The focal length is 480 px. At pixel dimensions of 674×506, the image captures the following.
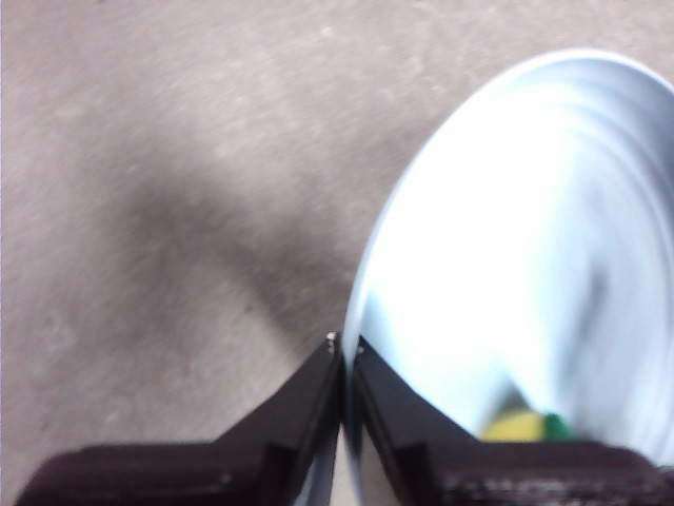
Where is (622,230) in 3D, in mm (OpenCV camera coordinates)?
(111, -9, 193)

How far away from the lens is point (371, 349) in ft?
0.39

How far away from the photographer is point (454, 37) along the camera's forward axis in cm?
38.6

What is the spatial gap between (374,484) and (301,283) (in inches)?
8.00

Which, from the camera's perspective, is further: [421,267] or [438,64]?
[438,64]

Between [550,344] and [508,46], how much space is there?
0.30m

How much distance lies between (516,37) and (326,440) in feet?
1.30

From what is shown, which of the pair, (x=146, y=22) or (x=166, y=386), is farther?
(x=146, y=22)

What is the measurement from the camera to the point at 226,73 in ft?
1.10

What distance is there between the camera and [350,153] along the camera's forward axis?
1.087 ft

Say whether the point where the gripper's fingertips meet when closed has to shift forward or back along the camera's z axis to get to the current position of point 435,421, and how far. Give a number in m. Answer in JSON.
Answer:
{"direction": "back", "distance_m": 0.048}

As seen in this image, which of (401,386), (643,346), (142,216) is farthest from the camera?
(142,216)

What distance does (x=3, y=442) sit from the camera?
0.24 meters

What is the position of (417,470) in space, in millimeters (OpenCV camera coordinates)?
(9, 27, 59)

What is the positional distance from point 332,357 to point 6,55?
33.1 centimetres

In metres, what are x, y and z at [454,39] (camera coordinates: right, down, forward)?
(0.088, -0.172, 0.386)

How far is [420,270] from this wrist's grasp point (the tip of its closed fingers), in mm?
38

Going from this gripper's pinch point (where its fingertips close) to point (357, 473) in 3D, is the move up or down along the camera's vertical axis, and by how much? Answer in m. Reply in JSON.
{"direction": "down", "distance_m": 0.025}

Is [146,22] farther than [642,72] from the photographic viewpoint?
Yes

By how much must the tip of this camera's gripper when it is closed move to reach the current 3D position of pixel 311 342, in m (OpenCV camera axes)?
(-0.020, 0.025, 0.147)

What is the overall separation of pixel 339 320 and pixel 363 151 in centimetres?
12.3

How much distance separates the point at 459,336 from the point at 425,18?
12.32 inches

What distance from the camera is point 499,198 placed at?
167 mm

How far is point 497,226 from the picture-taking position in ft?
0.55

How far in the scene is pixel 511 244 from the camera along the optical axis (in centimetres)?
17.4

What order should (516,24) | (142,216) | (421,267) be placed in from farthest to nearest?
(516,24) > (142,216) > (421,267)

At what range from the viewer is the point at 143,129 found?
1.016 ft
